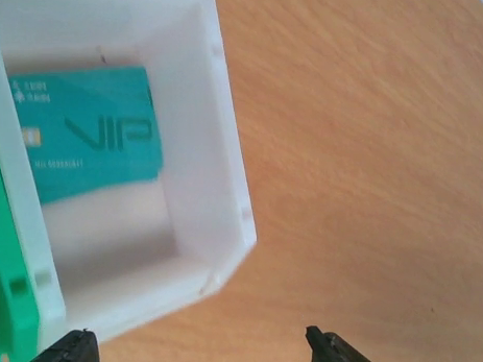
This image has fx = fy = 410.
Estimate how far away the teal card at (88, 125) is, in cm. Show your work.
True size ≈ 7.0 cm
Opposite edges: (76, 71), (102, 187)
Size in pixels = √((102 − 76)² + (187 − 71)²) = 119 px
Distance from the camera = focal length × true size / size in pixels = 410 × 7.0 / 119 = 24.1 cm
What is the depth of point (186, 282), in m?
0.248
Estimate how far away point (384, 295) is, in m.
0.432
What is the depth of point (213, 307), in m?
0.311
